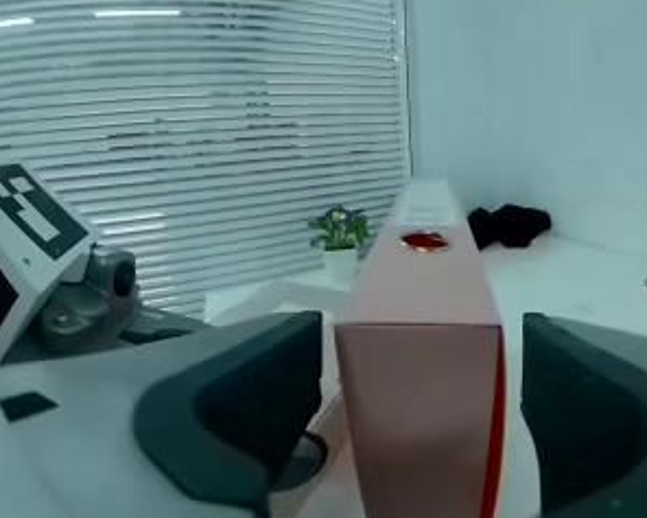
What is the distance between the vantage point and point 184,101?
2.013ft

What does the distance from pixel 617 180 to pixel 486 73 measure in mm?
465

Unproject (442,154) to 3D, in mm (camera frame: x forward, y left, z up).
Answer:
(763, -295, 255)

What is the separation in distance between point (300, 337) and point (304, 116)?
26.83 inches

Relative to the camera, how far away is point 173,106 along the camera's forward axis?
0.611m

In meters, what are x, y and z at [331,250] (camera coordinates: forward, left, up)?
(0.680, -0.015, 0.017)

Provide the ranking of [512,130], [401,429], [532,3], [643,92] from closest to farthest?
[401,429]
[643,92]
[532,3]
[512,130]

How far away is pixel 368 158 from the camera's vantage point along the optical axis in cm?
76.8

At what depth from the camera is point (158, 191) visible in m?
0.658

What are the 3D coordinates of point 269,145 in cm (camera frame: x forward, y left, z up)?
(69.2, 12.1, 23.4)

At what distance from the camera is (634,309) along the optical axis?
0.395 m

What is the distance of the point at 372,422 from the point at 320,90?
0.713 meters

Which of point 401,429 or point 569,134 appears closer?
point 401,429

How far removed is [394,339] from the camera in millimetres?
90

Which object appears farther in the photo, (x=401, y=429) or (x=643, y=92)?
(x=643, y=92)

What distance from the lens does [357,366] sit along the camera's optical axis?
0.096 m

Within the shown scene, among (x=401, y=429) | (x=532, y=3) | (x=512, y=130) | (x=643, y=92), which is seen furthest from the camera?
(x=512, y=130)

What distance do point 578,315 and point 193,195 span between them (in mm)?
732

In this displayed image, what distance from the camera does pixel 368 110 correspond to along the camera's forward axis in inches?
28.74

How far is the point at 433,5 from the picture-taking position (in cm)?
62.2

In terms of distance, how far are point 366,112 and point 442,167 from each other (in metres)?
0.242

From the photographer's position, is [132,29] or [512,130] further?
[512,130]

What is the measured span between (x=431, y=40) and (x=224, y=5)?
19.47 inches
